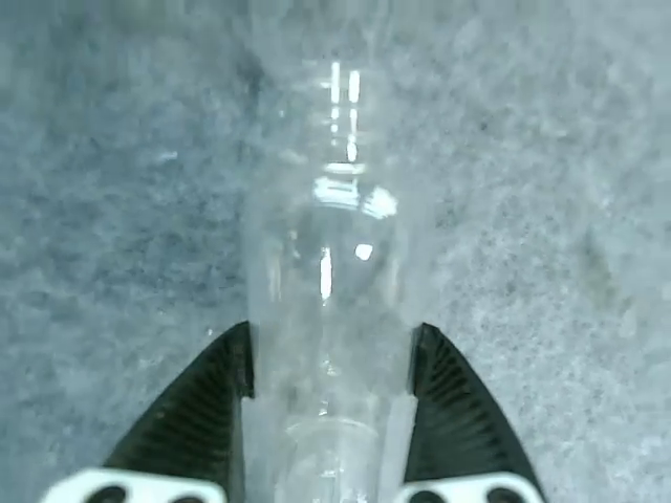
depth of pixel [489, 133]
Measure in cm. Return JSON. Answer: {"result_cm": 16.1}
What is the depth value of pixel [584, 300] in cm? Return JSON. Answer: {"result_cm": 16.5}
Can you tell how far pixel [169, 415] is from the camera in cm? Return JSON. Answer: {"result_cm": 8.9}
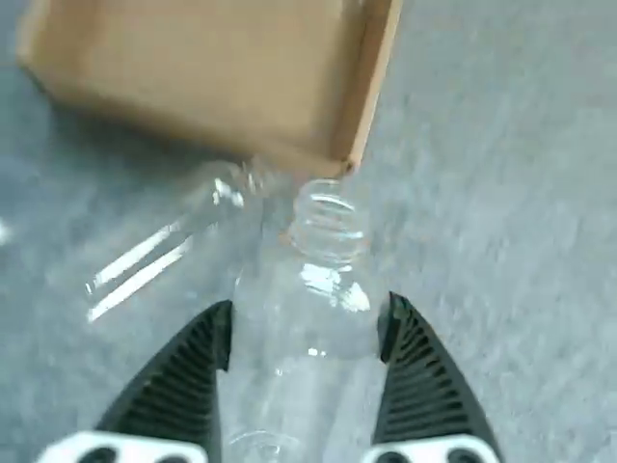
depth of pixel [583, 357]
Measure in cm. Return JSON. Answer: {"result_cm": 26.0}
What is the depth value of pixel [129, 17] in cm? Return JSON. Answer: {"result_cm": 23.0}
Can you tell how far pixel [78, 304] is from the camera in cm? Return JSON. Answer: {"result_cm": 21.0}
